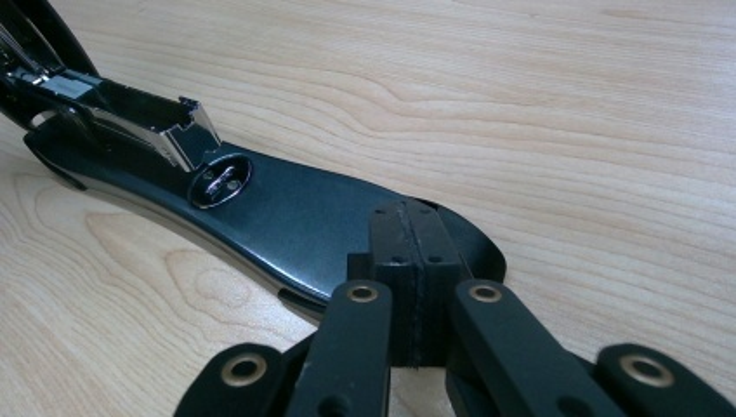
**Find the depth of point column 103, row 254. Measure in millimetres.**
The camera is 157 mm from point column 103, row 254.

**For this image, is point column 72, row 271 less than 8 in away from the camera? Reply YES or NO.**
YES.

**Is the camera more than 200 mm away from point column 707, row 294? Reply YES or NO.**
NO.

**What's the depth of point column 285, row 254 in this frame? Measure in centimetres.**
It's 12.3 cm away.

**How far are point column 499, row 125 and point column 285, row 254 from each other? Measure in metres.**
roughly 0.107 m

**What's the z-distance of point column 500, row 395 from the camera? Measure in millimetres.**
I'd say 51 mm.

